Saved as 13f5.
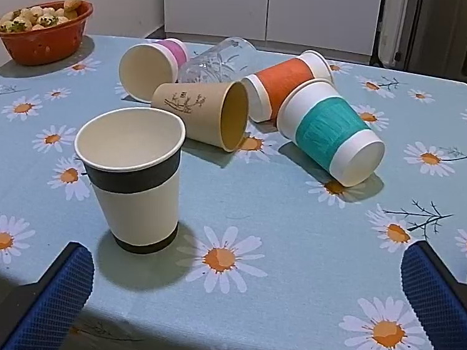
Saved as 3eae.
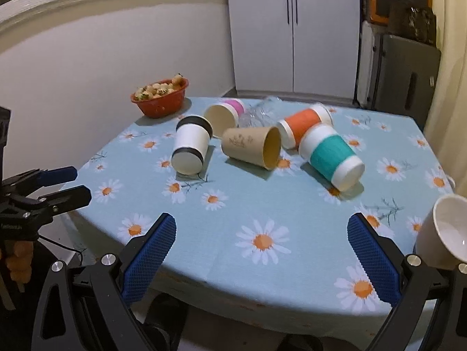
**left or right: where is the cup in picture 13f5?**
left

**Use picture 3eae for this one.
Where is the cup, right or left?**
right

